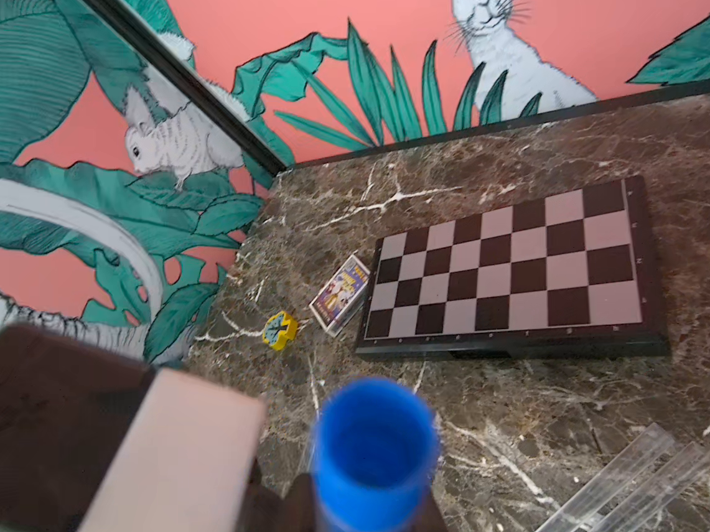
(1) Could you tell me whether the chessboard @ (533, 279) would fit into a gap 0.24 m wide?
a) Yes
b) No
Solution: a
